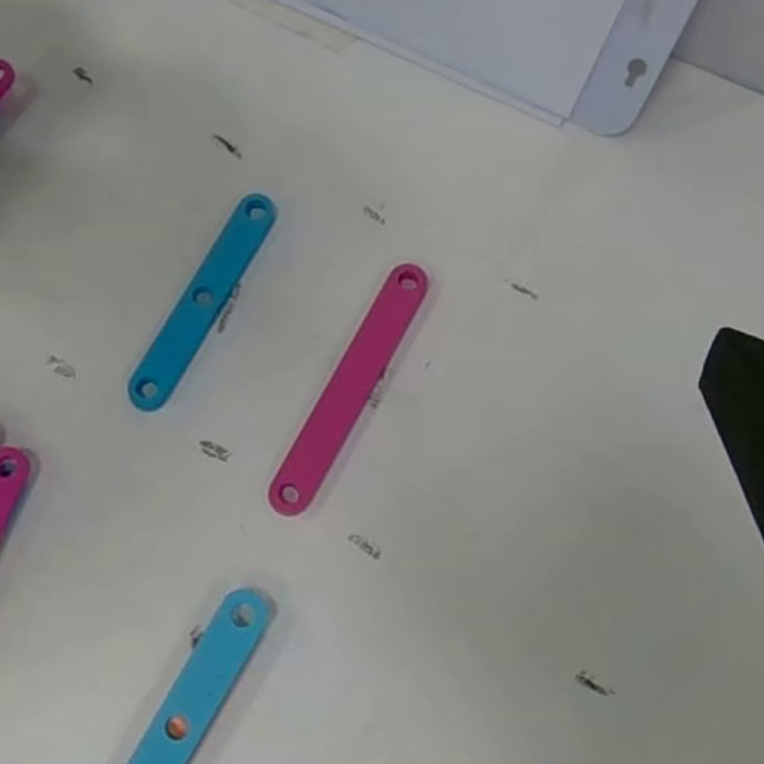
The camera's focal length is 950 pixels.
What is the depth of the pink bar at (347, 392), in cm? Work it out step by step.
Actual span ≈ 13.0 cm
Edges: (279, 512), (419, 267)
Span in the image = sqrt((419 - 279)^2 + (512 - 267)^2) = 282 px
Distance = focal length * actual span / span in the image = 950 * 13.0 / 282 = 43.8 cm
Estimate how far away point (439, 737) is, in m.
0.37
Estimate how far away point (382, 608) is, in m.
0.39
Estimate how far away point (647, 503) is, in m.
0.39
